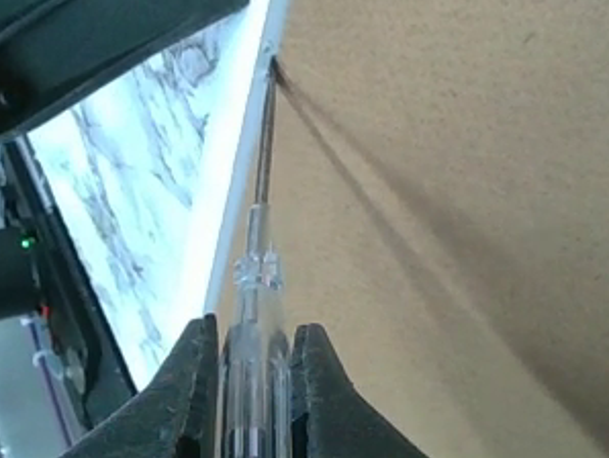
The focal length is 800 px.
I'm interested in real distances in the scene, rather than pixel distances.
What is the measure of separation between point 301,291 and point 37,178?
396 millimetres

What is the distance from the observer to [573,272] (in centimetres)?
13.4

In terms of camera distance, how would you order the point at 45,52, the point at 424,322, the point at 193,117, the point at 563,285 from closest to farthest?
the point at 563,285 < the point at 424,322 < the point at 45,52 < the point at 193,117

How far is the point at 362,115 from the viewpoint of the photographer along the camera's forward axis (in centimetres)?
17.6

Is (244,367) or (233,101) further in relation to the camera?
(233,101)

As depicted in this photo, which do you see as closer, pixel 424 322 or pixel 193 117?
pixel 424 322

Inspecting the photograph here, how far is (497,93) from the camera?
0.460 feet

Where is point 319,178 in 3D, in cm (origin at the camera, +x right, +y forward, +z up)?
(0.4, 19.8, 1.2)

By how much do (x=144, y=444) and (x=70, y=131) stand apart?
1.289 feet

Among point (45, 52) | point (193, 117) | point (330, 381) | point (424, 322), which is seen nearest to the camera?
point (330, 381)

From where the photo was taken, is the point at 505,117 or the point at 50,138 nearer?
the point at 505,117

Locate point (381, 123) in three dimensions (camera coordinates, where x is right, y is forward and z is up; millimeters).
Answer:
(16, 171, 22)

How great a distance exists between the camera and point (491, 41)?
5.47 inches

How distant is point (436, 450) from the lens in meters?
0.18

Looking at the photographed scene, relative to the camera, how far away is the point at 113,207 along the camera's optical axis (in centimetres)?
41.3

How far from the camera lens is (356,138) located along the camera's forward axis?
18.0cm

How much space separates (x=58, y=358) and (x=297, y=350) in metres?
0.52

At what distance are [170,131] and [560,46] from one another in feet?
0.72

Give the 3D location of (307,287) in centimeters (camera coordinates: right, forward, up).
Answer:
(0.1, 21.6, -1.6)

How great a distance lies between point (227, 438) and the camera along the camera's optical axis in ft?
0.36

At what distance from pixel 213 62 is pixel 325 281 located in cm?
10.7

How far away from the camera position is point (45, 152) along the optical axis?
20.16 inches
